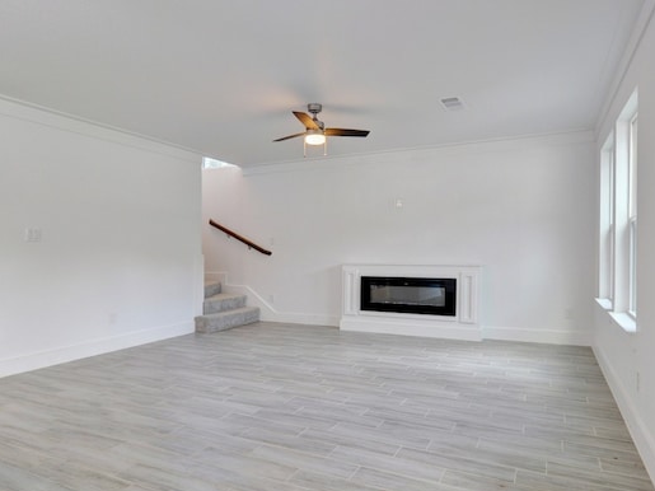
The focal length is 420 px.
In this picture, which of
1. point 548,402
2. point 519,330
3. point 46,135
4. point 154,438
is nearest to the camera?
point 154,438

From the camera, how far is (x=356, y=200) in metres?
6.42

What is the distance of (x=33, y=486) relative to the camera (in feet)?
7.07

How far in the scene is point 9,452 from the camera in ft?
8.29

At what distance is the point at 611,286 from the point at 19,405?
16.8ft

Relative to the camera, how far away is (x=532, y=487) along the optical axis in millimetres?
2026

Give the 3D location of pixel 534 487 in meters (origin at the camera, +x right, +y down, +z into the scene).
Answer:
(1.02, 1.19, 2.02)

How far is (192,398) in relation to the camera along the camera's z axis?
3.37 meters

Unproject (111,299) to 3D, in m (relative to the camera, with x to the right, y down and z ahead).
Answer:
(-2.53, 0.64, 5.08)

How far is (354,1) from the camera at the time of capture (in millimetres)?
2452

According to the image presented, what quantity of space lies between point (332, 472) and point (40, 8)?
3145 mm

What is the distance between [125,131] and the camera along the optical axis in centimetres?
513

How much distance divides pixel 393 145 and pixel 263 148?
1.80 metres

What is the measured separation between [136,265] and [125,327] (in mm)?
766

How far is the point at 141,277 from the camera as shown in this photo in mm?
5442

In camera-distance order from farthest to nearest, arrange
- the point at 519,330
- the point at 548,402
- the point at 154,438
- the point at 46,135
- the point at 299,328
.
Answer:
1. the point at 299,328
2. the point at 519,330
3. the point at 46,135
4. the point at 548,402
5. the point at 154,438

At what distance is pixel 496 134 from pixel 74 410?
16.9ft

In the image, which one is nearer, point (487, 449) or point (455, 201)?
point (487, 449)

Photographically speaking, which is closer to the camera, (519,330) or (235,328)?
(519,330)

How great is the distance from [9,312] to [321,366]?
3.00 meters

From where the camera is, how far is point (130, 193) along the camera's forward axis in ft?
17.4

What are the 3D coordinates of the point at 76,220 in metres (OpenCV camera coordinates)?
(-2.72, -0.27, 4.73)
